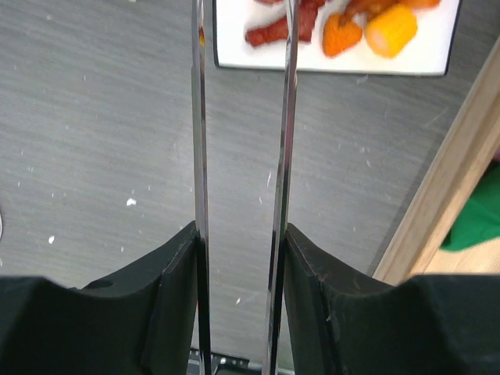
1. Splitting the image down the middle, would the left piece hold less or more of the white plate @ (424, 58) than the right piece?
Less.
2. Which side of centre, left or right, is the only one the part of the white plate @ (424, 58) is present in?
Right.
